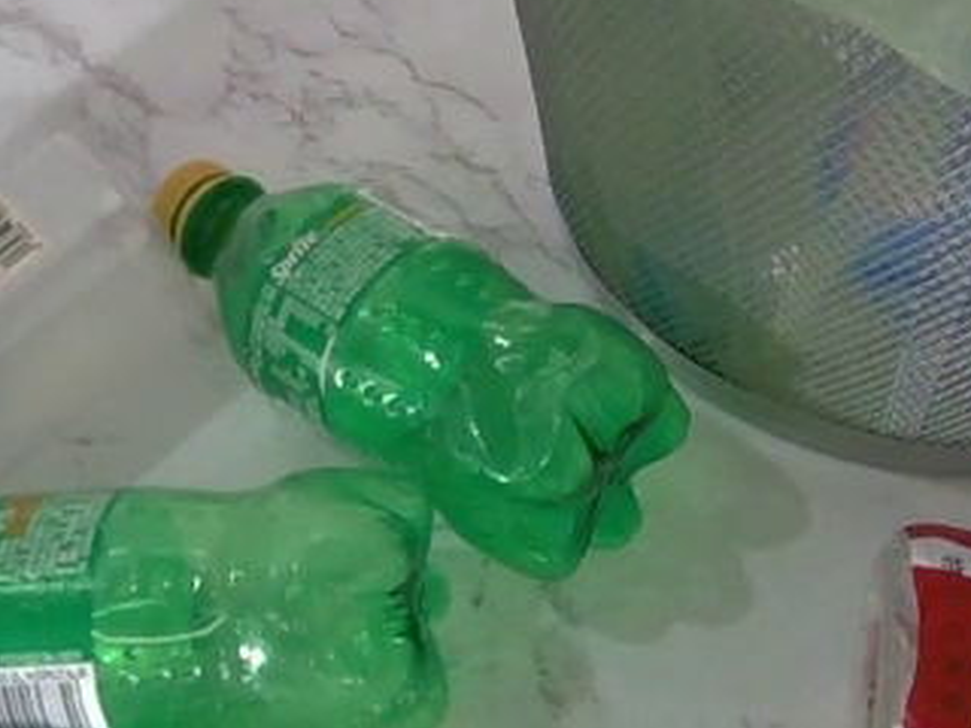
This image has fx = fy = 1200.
Q1. Camera's-eye view: which sideways move, left or right, would carry the gripper clear of the red-labelled crushed bottle at (954, 687)?
A1. left

Q2. If the bin at (869, 153) gets towed away from the middle of the image, which side goes last, right or left?
A2. left

Q3. Suppose a fan blew on the bin at (869, 153) from the side that faces the centre of the picture. Which way would it get pushed, right or left?
A3. right

